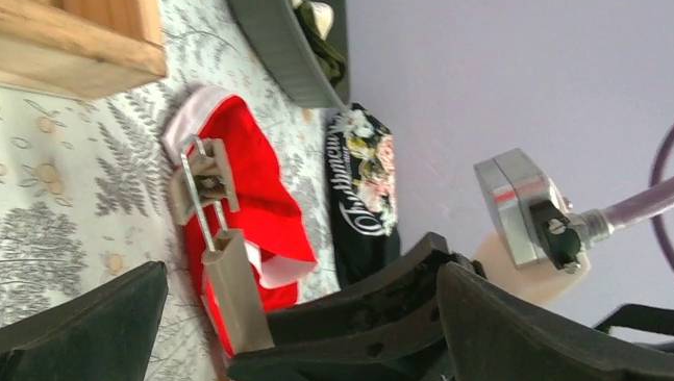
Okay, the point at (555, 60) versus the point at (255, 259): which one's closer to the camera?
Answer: the point at (255, 259)
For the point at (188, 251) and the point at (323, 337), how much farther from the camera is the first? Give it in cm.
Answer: approximately 6.0 centimeters
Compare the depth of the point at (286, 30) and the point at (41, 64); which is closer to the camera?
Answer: the point at (41, 64)
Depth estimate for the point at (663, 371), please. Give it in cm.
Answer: approximately 6.4 centimeters
